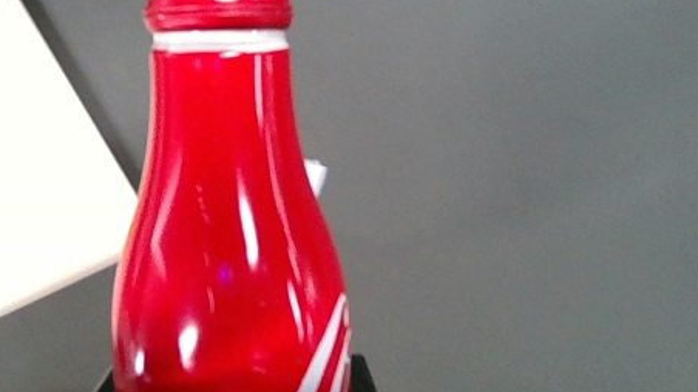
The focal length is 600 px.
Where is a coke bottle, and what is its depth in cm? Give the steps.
Location: (230, 317)
Endpoints: (128, 238), (329, 238)
Span in the image = 329 - 128 = 201 px
Physical span ~ 4.1 cm
Depth = focal length * physical span / span in the image = 600 * 4.1 / 201 = 12.2 cm
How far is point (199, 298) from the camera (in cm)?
11.3
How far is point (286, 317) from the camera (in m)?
0.11
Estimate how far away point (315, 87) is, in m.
0.41
